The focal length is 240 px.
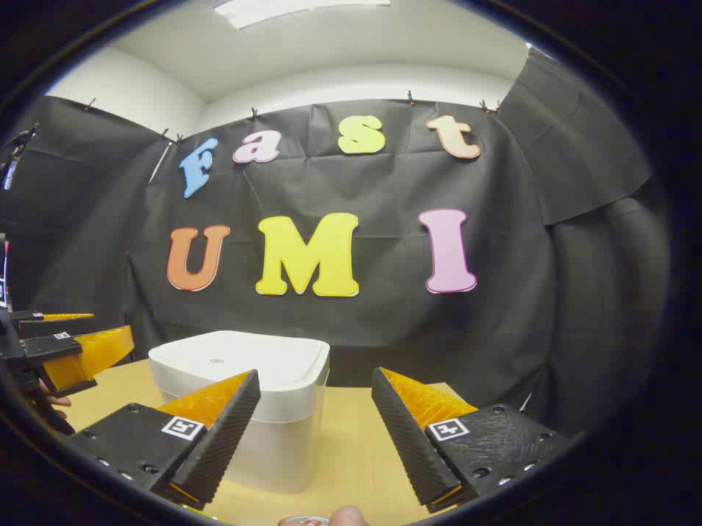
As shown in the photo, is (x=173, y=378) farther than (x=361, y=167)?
No

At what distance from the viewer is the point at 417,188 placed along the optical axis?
0.762 meters

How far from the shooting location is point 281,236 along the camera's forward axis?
770 mm

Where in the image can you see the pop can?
(303, 521)

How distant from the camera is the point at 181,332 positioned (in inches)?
28.84

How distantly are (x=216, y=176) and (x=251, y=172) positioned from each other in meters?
0.189

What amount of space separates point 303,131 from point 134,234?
1.004 meters

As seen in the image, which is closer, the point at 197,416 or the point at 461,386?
the point at 197,416

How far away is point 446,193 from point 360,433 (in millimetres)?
843

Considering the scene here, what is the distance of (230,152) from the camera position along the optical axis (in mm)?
874

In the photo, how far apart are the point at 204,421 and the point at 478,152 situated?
1.038m

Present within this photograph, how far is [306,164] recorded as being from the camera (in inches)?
32.26

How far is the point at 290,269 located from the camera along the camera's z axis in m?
0.750

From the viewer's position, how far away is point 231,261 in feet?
2.544

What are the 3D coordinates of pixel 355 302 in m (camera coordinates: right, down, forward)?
(0.016, 0.136, 0.711)

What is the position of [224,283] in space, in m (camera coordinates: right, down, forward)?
(-0.462, 0.081, 0.763)

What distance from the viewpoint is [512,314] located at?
639 mm

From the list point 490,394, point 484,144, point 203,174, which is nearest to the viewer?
point 490,394
